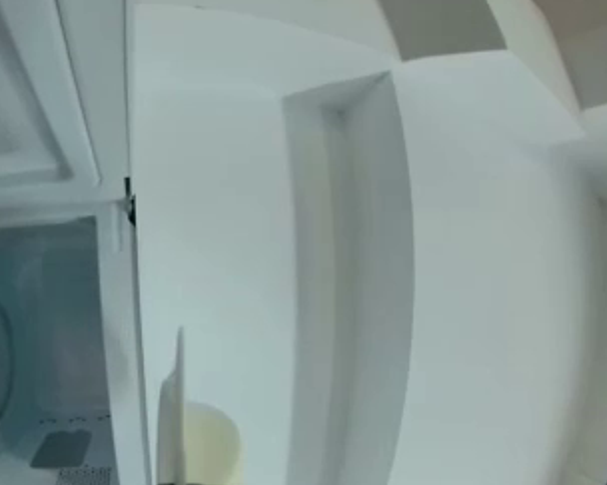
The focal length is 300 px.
### What distance separates the spot at (378, 138) from the camera, in centimetres?
approximately 64.8 cm

### The spot at (296, 106) is how far from the camera, in centimetres?
approximately 67.4 cm

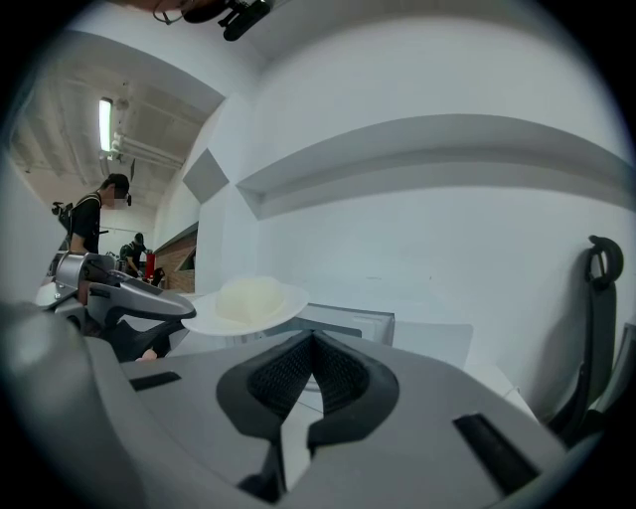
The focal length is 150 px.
### What distance separates the spot at (381, 351) from the camera, in centimetres?
approximately 7.7 cm

### The spot at (336, 312) is how far from the camera, in centimetres?
approximately 21.8 cm

